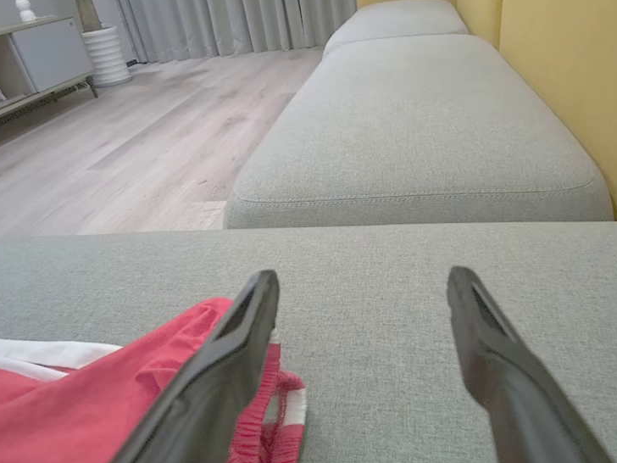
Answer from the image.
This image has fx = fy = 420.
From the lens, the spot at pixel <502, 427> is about 2.7 in away.
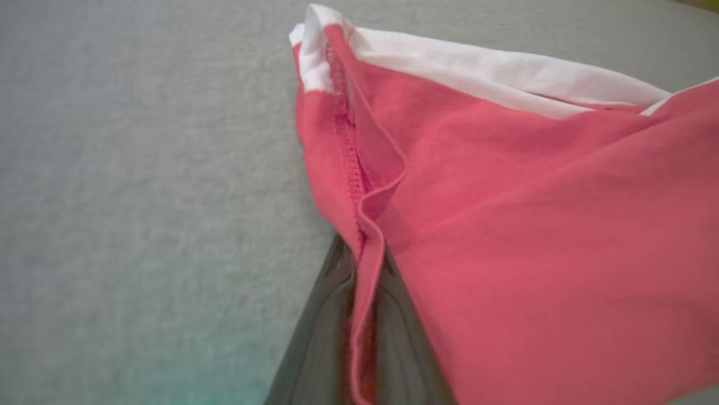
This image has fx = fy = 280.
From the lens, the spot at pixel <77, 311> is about 3.1 in away.
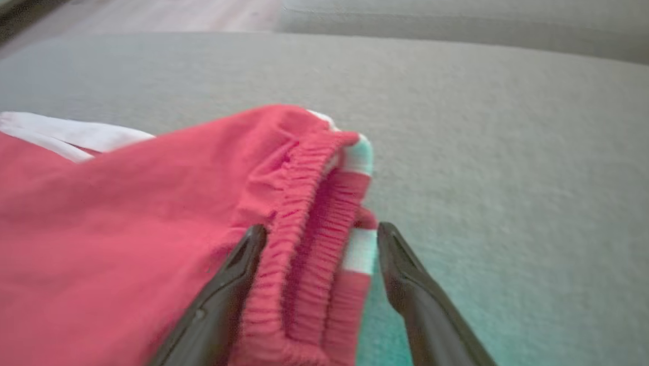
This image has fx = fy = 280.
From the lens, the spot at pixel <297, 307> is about 3.5 in away.
